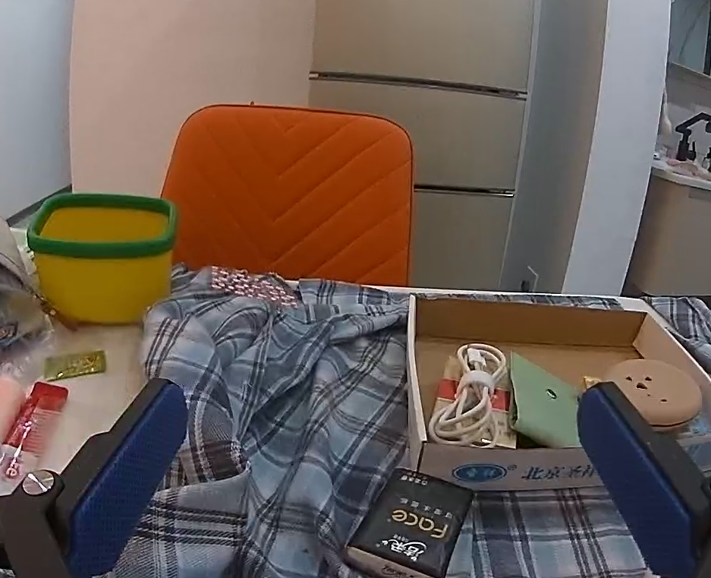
The orange chair at (291, 197) lies at roughly twenty-three inches from the camera.
The estimated depth of the black Face pack at (412, 524) from the camera is eight inches.
In the real scene, the orange chair at (291, 197) and the blanket at (268, 387) are separated by fourteen inches, point to point.
As the crow flies, the surface at (482, 471) to the black Face pack at (412, 524) is two inches.
Taking depth into account, the box at (495, 471) and the surface at (630, 150) are forty-nine inches apart.
From where the picture was taken, the blanket at (268, 387) is about twelve inches away.
The box at (495, 471) has a depth from the camera of ten inches.
Between the surface at (8, 456) and the surface at (14, 132), the one that comes first in depth is the surface at (8, 456).
